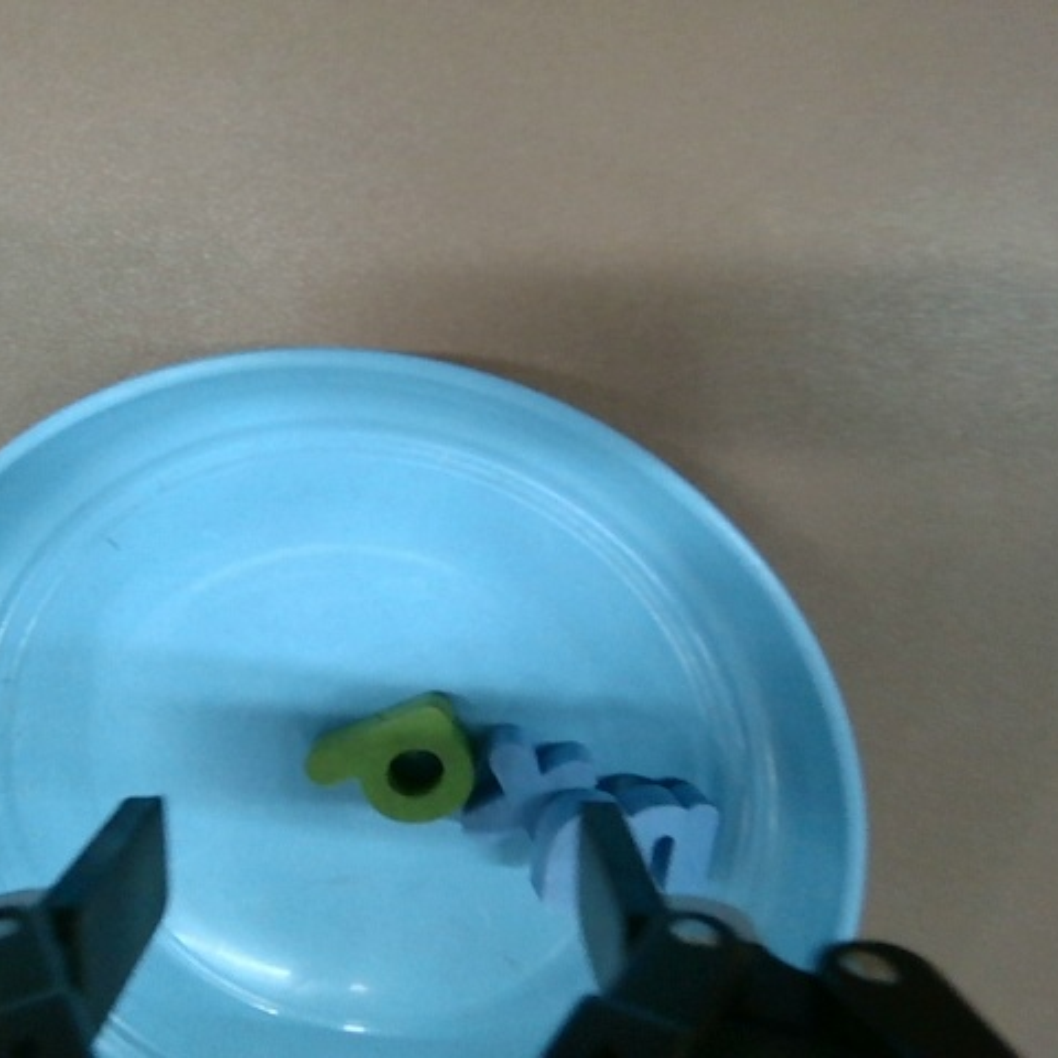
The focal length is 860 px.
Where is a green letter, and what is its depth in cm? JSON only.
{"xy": [400, 765], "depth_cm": 18.1}
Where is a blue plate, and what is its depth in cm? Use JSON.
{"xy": [261, 508], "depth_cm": 17.1}
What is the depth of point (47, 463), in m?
0.15
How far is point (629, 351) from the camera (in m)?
0.16
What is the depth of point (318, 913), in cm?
19.7
